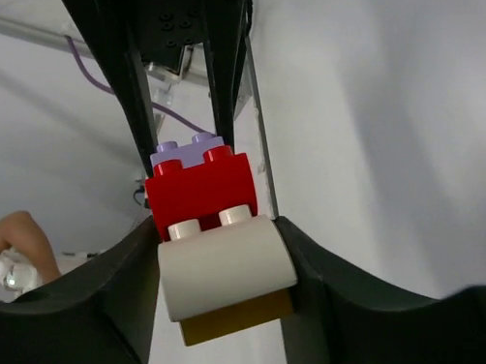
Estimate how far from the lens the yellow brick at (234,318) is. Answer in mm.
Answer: 98 millimeters.
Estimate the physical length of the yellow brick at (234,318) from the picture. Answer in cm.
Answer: Around 3.0 centimeters long.
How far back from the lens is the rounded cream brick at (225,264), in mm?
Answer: Approximately 95 millimeters.
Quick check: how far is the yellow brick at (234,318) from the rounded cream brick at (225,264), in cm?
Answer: I'd say 1.5 centimeters.
